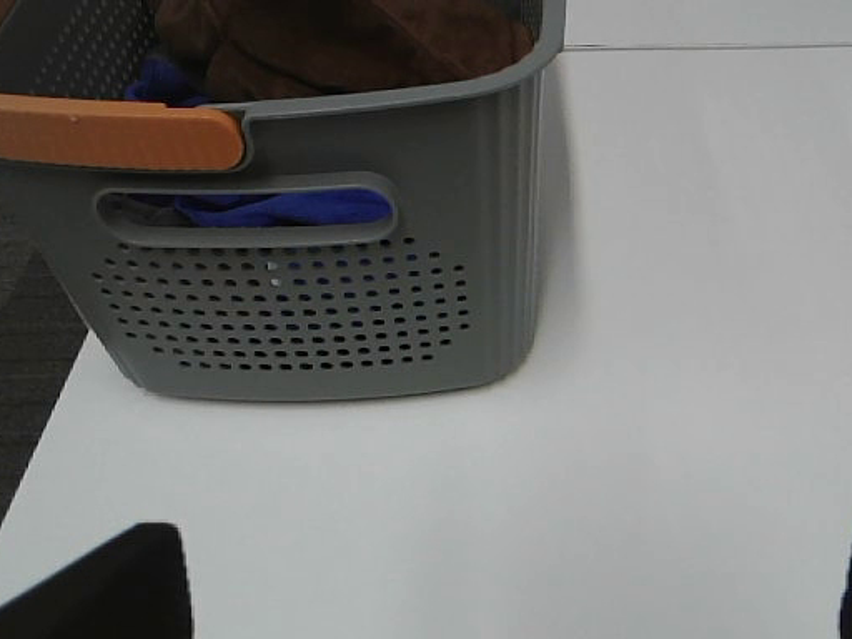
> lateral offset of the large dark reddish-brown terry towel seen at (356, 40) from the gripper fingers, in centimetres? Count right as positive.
-8.6
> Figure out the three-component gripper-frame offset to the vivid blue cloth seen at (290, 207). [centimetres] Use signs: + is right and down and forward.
(-9.7, -0.8, 26.6)
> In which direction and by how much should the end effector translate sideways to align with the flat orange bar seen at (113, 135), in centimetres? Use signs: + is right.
-14.1
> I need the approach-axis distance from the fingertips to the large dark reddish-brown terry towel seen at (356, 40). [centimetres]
40.8
